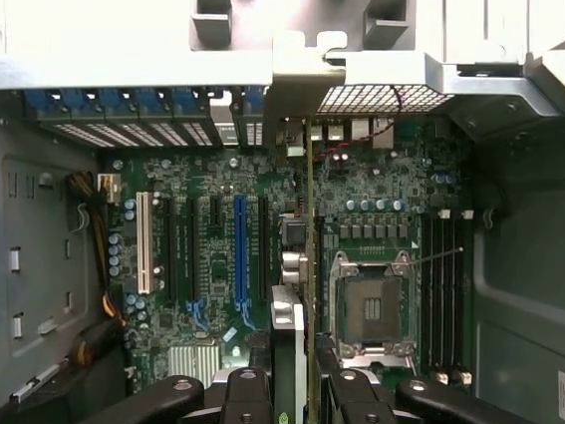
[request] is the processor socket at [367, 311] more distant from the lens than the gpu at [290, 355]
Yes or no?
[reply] Yes.
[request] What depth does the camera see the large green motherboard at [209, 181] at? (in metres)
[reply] 0.339 metres.
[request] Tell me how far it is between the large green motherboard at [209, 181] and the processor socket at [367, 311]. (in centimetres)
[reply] 17.9 centimetres.
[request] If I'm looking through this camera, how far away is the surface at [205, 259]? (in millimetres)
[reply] 338 millimetres.
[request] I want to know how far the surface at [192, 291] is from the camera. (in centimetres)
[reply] 33.5 centimetres.
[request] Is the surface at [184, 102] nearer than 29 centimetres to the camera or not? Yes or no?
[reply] Yes.
